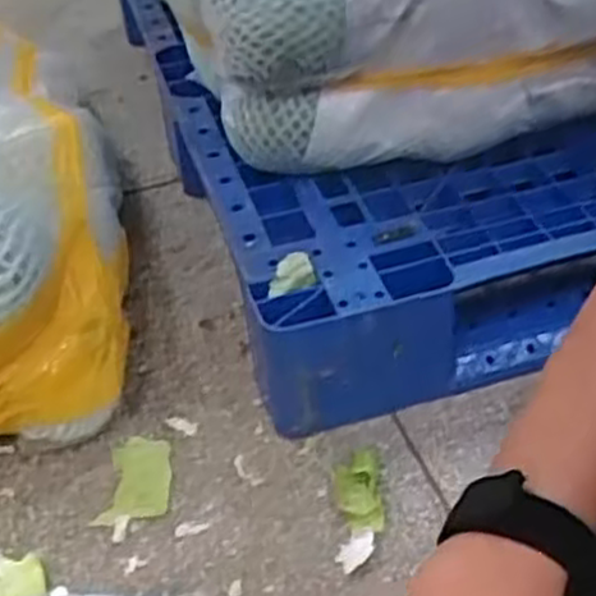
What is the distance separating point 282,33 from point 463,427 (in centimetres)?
40.1

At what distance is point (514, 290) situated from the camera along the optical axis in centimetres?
93.5

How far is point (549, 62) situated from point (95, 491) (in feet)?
1.878

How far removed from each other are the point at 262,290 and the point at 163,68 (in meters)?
0.391

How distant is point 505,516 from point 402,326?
1.570 feet

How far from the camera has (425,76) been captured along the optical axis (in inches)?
33.38

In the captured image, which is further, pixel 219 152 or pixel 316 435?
pixel 219 152

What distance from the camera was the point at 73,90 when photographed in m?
1.289

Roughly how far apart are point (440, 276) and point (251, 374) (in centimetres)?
23.8

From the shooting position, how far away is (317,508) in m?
0.841

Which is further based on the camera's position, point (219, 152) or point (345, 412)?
point (219, 152)

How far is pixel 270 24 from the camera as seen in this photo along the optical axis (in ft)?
2.557

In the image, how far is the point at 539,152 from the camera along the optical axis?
0.937 m

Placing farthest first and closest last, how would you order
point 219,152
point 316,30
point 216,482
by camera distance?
point 219,152, point 216,482, point 316,30

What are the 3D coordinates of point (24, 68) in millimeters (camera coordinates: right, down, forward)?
(-339, -286, 1180)

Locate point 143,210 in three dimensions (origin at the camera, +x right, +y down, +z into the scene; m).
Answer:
(-0.187, -0.107, 1.155)

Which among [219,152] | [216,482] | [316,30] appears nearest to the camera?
[316,30]

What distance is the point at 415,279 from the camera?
0.839 meters

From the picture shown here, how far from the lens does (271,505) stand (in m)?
0.848

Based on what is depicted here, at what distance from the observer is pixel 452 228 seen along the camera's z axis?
0.891 metres

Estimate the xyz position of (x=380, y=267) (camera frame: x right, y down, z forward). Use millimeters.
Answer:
(75, -27, 859)

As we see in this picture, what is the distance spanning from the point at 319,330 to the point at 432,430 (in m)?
0.174
